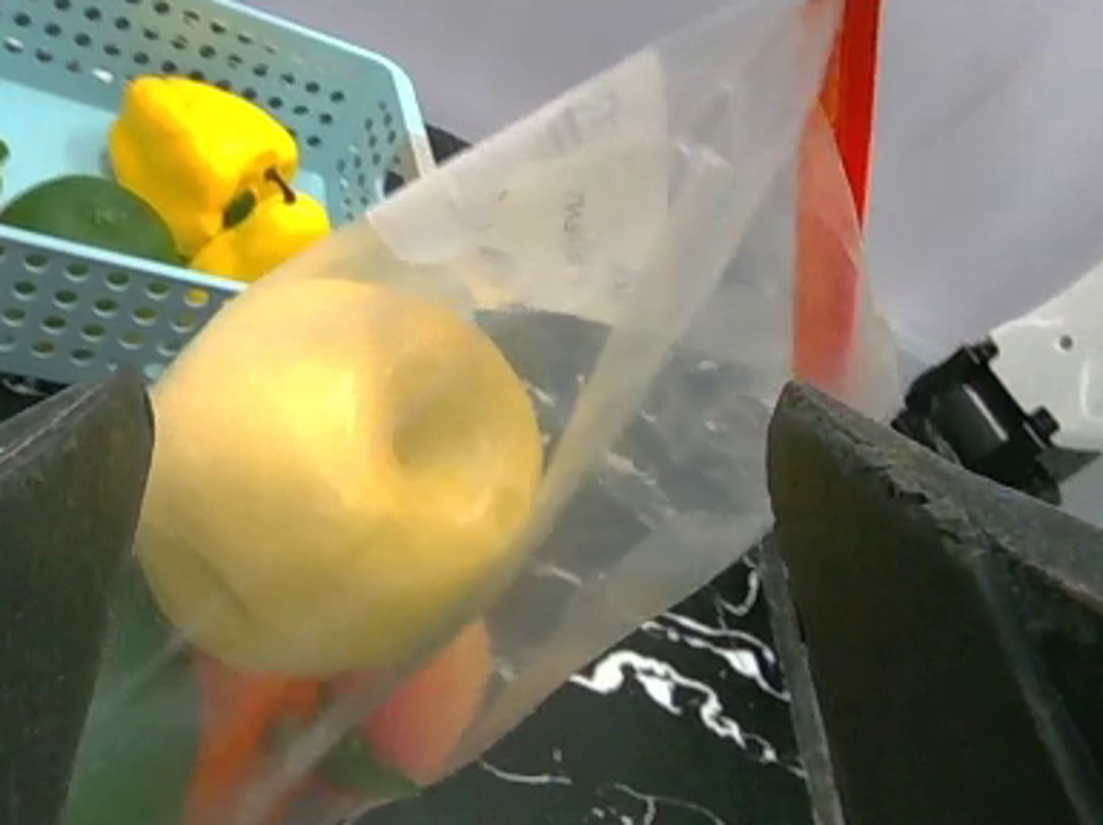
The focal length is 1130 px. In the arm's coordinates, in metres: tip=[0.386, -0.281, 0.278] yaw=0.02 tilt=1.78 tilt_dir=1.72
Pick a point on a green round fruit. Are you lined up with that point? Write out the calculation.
Green round fruit: pixel (93, 213)
Going straight down, the gripper lands: below the image
Offset right in the image: about -0.061 m
Offset up in the image: about 0.260 m
Image right, in the arm's axes = (cos(yaw), sin(yaw)) = (cos(0.02), sin(0.02)) = (1.000, 0.020)
Image up, in the arm's axes = (-sin(yaw), cos(yaw)) = (-0.020, 1.000)
Move = offset right * image right + offset up * image up = -0.061 * (1.000, 0.020) + 0.260 * (-0.020, 1.000) = (-0.066, 0.259) m
Goal = tip + move = (0.386, -0.281) + (-0.066, 0.259) = (0.320, -0.022) m
Length of the move = sqrt((-0.066)^2 + 0.259^2) = 0.267 m
Lined up (within 0.02 m)? 0.267 >= 0.02, so no
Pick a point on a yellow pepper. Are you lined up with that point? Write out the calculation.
Yellow pepper: pixel (187, 144)
Going straight down, the gripper lands: below the image
Offset right in the image: about -0.038 m
Offset up in the image: about 0.329 m
Image right, in the arm's axes = (cos(yaw), sin(yaw)) = (cos(0.02), sin(0.02)) = (1.000, 0.020)
Image up, in the arm's axes = (-sin(yaw), cos(yaw)) = (-0.020, 1.000)
Move = offset right * image right + offset up * image up = -0.038 * (1.000, 0.020) + 0.329 * (-0.020, 1.000) = (-0.045, 0.328) m
Goal = tip + move = (0.386, -0.281) + (-0.045, 0.328) = (0.341, 0.047) m
Length of the move = sqrt((-0.045)^2 + 0.328^2) = 0.331 m
Lined up (within 0.02 m)? 0.331 >= 0.02, so no
